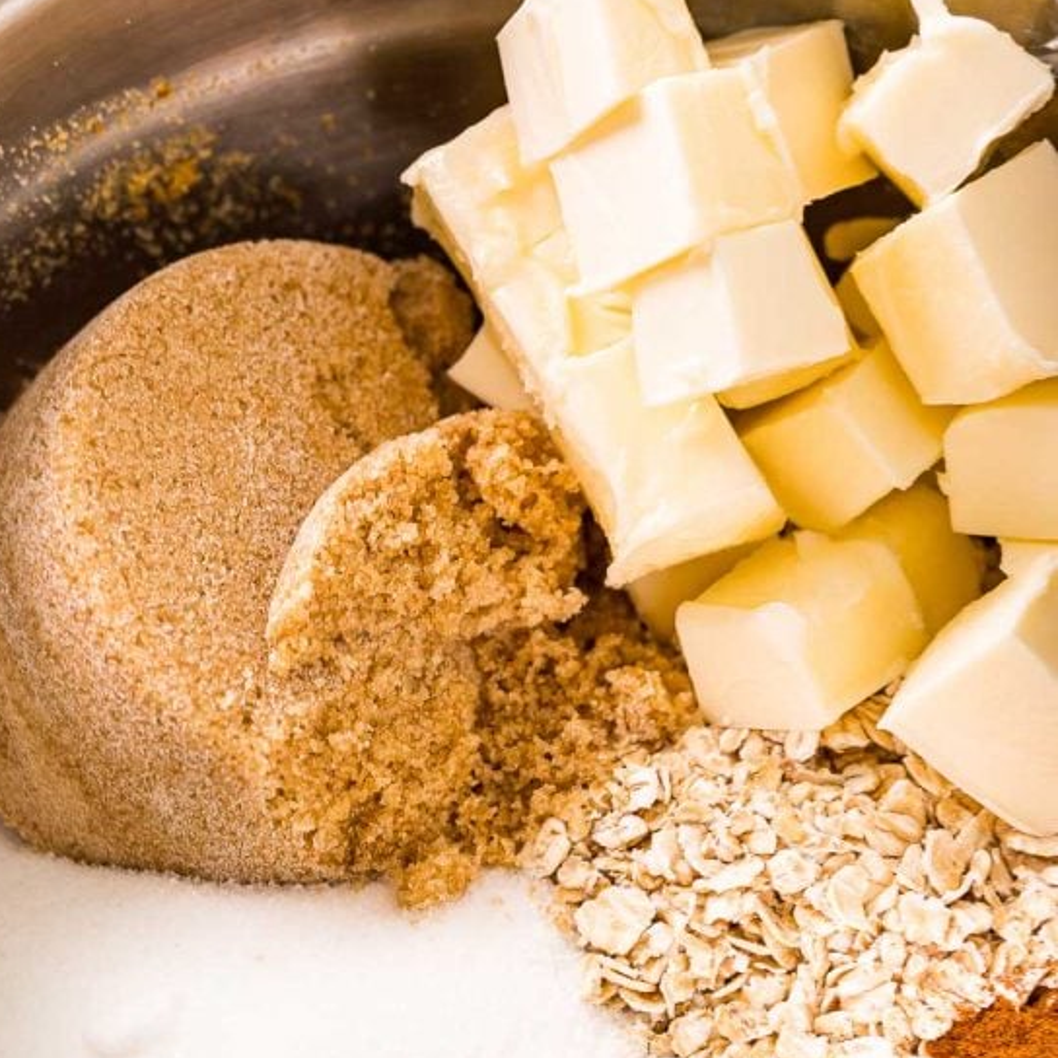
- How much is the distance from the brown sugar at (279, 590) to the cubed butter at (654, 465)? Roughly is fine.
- The distance separating the brown sugar at (279, 590) and the cubed butter at (654, 465) is roughly 5 cm.
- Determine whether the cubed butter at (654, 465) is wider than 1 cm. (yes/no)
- Yes
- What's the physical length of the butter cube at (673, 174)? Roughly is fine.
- In the real world, the longest dimension of the butter cube at (673, 174) is about 3 cm.
